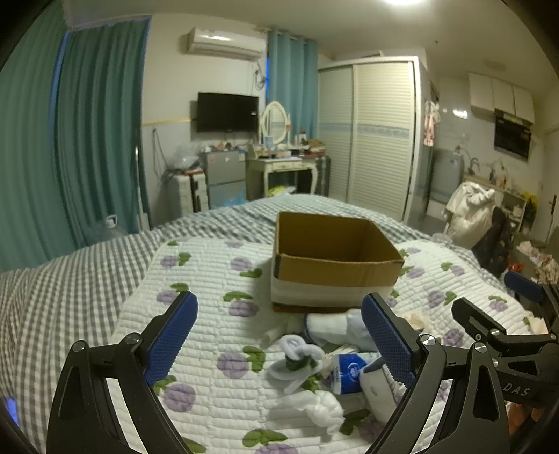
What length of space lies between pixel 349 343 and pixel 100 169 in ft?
7.429

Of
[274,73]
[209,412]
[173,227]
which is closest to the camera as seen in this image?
[209,412]

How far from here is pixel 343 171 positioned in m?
2.678

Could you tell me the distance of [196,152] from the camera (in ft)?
5.894

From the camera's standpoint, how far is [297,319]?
0.338 m

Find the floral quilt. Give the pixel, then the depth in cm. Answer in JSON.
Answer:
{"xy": [210, 272], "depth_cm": 41.6}

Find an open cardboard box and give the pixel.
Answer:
(335, 258)

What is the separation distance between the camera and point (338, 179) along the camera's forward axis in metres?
2.790

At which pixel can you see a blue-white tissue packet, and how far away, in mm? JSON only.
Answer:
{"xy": [348, 372], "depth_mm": 204}

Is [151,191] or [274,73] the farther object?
[274,73]

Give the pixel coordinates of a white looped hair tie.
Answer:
(297, 353)

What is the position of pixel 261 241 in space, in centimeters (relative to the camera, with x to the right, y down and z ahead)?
(-3.8, 1.8, 54.8)

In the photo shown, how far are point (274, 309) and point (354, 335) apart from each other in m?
0.145

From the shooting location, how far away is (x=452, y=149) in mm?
2436

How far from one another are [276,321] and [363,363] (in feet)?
0.533

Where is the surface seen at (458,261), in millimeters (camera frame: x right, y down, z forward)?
(466, 68, 406)

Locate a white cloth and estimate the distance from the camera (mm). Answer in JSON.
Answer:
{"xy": [314, 407], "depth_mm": 179}

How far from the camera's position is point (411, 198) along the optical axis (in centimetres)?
205.1

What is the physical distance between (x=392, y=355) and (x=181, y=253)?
469 mm

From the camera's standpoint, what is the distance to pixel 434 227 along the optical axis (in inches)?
95.17

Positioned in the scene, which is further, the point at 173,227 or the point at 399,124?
the point at 399,124

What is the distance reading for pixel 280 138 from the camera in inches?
98.15
